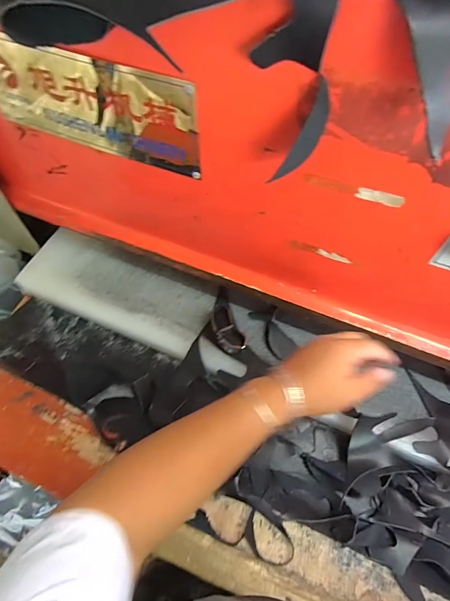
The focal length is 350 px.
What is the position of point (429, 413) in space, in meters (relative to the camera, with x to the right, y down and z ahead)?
(0.286, 0.159, 0.475)

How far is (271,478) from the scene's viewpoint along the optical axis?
45.5cm

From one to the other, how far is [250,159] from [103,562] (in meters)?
0.38

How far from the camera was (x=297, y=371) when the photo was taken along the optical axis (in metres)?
0.34

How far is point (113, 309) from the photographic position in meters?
0.56

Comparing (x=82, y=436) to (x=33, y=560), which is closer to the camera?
(x=33, y=560)

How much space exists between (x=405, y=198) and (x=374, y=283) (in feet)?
0.41

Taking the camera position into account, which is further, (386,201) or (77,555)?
(386,201)

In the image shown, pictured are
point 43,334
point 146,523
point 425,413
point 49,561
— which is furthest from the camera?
point 43,334

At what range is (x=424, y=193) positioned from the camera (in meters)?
0.32

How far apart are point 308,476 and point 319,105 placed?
43.3 centimetres

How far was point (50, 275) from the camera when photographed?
0.60 m

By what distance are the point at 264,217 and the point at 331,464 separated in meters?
0.34

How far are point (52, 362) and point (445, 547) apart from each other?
597mm

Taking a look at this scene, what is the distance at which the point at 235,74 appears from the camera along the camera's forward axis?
31.0cm

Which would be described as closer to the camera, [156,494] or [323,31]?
[323,31]

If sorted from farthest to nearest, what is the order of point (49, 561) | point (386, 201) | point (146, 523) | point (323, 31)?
point (386, 201) > point (146, 523) > point (323, 31) > point (49, 561)

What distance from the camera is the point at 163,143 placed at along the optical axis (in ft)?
1.31

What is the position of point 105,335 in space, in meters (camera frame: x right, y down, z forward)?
(-0.199, 0.061, 0.580)

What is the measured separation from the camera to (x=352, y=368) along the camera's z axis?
346 mm

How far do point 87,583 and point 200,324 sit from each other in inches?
14.47

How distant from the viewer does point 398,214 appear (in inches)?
13.86

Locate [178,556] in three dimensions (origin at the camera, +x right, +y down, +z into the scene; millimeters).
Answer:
(-52, 289, 370)
